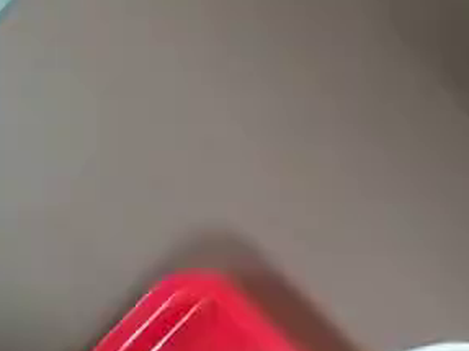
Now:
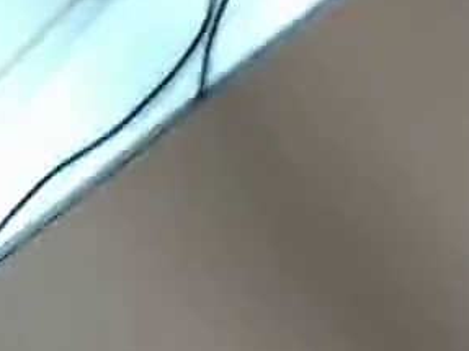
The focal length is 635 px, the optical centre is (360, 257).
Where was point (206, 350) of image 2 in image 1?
[262, 102]
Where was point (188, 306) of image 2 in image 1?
[231, 50]
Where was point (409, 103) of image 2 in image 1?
out of view
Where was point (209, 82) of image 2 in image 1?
out of view
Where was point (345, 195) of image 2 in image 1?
out of view
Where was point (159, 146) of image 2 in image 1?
out of view
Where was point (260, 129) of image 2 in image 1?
out of view
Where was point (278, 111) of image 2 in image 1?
out of view
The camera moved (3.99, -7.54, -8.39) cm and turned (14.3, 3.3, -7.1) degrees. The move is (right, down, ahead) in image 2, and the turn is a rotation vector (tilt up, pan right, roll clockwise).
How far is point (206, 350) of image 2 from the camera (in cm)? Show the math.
Same point in image 1: (262, 102)
Lens distortion: small
Without the rotation = (262, 102) rotated by (-14.3, -3.3, 7.1) degrees = (238, 250)
Disparity in y = 250 - 350 = -100 px
Pixels from centre = 250 - 257 = -7 px
Depth = (focal length * move down - pixels from centre * move ahead) / disparity = (635 * (-7.54) - (-7) * (-8.39)) / (-100) = (-4787.9 - 58.73) / (-100) = -4846.63 / (-100) = 48.5 cm
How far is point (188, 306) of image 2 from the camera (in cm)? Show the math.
Same point in image 1: (231, 50)
Lens distortion: small
Without the rotation = (231, 50) rotated by (-14.3, -3.3, 7.1) degrees = (216, 198)
Disparity in y = 198 - 306 = -108 px
Pixels from centre = 198 - 257 = -59 px
Depth = (focal length * move down - pixels from centre * move ahead) / disparity = (635 * (-7.54) - (-59) * (-8.39)) / (-108) = (-4787.9 - 495.01) / (-108) = -5282.91 / (-108) = 48.9 cm
